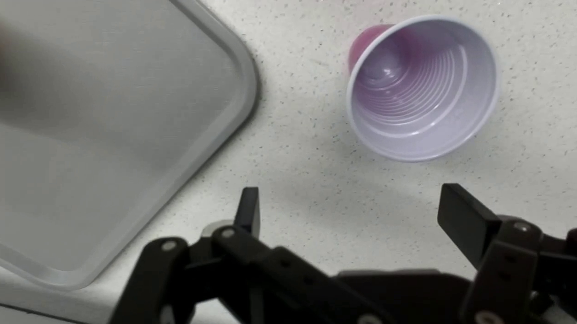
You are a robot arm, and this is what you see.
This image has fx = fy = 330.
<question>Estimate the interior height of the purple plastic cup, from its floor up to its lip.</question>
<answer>11.6 cm</answer>
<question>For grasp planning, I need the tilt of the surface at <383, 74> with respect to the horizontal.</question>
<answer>3°</answer>
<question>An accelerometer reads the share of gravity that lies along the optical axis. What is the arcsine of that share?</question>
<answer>62°</answer>
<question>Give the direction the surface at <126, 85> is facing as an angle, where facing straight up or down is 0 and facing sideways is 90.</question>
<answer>1°</answer>
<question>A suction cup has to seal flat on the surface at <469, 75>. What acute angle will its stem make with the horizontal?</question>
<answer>12°</answer>
